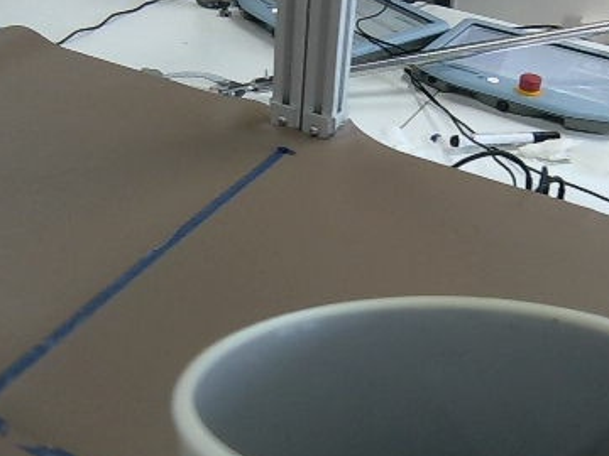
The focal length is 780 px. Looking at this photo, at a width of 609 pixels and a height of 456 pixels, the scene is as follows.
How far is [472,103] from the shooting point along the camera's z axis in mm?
1006

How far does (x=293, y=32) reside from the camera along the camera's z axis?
0.65 meters

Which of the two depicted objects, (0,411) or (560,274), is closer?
(0,411)

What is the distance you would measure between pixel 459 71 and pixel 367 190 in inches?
17.59

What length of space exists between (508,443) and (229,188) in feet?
1.66

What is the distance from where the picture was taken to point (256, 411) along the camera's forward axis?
5.29 inches

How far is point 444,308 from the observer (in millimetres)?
146

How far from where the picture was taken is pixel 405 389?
14.8 cm

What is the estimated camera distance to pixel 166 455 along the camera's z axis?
16.56 inches

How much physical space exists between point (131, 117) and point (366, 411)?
0.62 m

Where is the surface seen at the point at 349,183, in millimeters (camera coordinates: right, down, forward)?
(38, -37, 651)

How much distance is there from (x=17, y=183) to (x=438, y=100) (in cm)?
56.9

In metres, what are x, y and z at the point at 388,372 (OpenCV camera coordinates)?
(0.016, 0.027, 0.147)

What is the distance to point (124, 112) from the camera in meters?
0.73

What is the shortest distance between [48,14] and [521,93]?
2.322 feet

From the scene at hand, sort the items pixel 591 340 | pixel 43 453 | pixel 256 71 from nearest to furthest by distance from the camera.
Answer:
pixel 591 340, pixel 43 453, pixel 256 71

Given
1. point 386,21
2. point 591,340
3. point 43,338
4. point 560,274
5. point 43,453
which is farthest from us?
point 386,21

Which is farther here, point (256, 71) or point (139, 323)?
point (256, 71)

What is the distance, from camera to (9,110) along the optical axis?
72.8cm

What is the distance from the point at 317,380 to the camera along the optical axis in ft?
0.47

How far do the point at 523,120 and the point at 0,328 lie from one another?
2.276ft

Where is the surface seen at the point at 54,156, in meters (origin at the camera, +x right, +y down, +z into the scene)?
(-0.206, -0.060, 0.665)

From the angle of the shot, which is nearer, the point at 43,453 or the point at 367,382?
the point at 367,382
